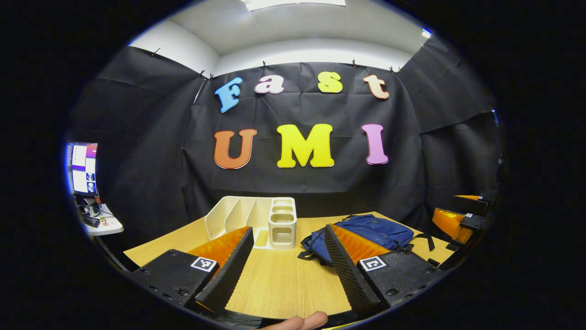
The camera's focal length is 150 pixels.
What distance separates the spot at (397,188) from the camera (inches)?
about 26.9 in
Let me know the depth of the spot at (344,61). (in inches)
about 36.9 in
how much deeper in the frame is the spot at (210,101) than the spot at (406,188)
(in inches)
about 11.4 in
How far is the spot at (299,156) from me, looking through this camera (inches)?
about 34.4 in
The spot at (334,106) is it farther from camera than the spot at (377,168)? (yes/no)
yes
